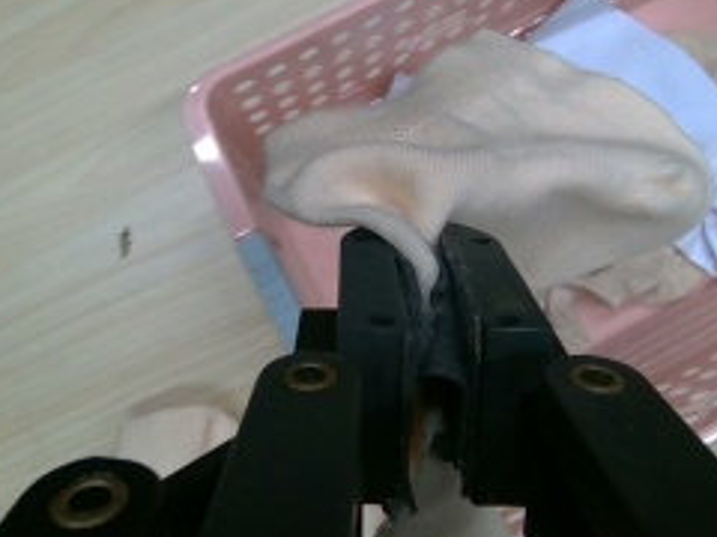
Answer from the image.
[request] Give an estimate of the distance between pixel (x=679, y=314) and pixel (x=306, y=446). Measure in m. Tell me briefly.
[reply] About 0.303 meters, straight-line.
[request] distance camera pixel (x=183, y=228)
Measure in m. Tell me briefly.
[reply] About 0.330 meters from the camera.
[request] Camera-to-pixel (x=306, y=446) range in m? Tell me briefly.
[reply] Roughly 0.061 meters.
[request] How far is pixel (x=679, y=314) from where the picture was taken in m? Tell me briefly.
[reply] Maybe 0.317 meters.
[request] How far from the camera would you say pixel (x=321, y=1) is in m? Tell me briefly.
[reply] Approximately 0.342 meters.
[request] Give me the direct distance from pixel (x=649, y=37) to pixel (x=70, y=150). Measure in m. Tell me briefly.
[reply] approx 0.303 meters
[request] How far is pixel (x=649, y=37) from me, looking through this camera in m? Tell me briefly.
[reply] Depth: 0.321 meters.
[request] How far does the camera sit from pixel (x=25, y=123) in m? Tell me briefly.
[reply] Looks like 0.338 meters.
